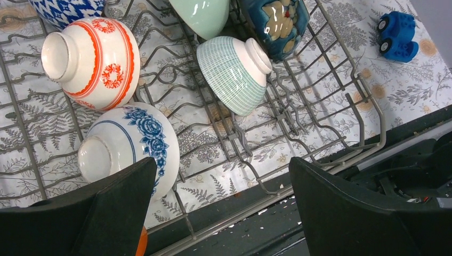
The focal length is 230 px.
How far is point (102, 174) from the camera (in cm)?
21.4
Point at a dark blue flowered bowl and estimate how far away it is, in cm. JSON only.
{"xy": [276, 18], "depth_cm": 27.6}
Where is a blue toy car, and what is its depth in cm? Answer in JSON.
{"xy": [399, 49], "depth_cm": 42.5}
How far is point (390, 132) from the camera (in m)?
0.40
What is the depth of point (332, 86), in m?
0.40
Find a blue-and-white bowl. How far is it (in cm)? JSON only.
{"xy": [130, 134], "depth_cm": 21.9}
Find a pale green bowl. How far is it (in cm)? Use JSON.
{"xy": [204, 13], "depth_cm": 28.6}
